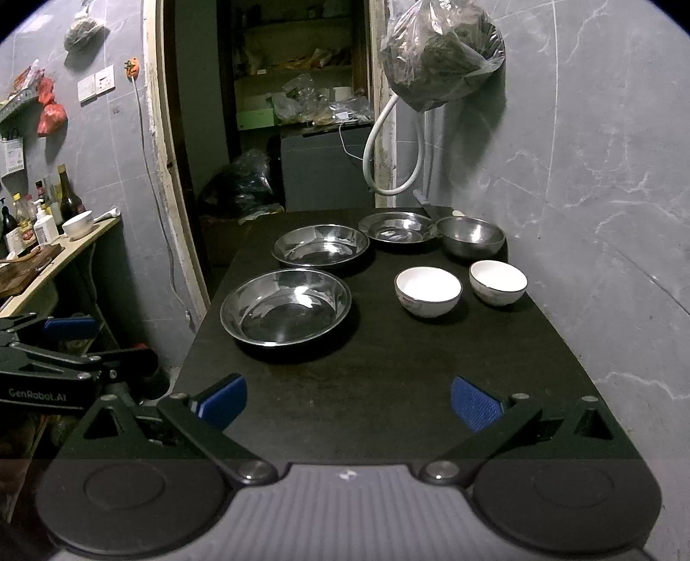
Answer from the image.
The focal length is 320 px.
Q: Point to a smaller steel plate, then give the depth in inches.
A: [397, 228], 25.5 in
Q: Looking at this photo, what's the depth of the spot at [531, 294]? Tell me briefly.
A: Roughly 17.4 in.
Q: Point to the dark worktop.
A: [388, 389]
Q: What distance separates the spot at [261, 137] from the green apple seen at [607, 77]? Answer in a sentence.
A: I can't find the green apple in this picture.
